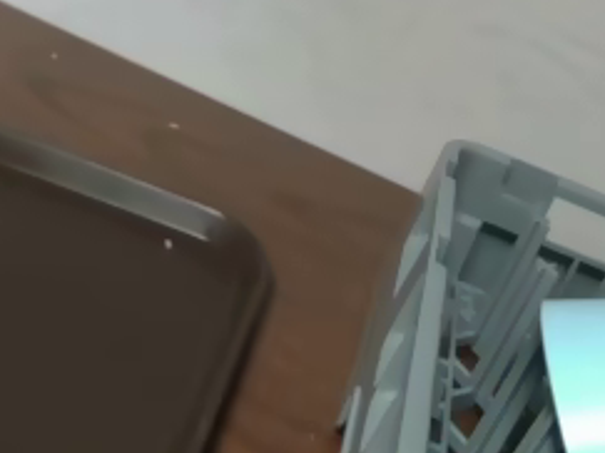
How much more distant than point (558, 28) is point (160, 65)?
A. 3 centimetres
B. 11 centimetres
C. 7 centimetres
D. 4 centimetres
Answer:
B
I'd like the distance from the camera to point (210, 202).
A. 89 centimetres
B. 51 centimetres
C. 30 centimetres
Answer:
B
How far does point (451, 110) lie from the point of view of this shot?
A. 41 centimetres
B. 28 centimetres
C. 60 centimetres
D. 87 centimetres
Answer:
C
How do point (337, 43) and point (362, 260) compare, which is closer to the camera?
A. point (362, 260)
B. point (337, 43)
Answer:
A
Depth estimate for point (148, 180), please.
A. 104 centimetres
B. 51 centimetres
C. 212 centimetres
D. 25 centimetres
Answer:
B
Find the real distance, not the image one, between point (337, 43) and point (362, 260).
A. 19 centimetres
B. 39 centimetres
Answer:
A
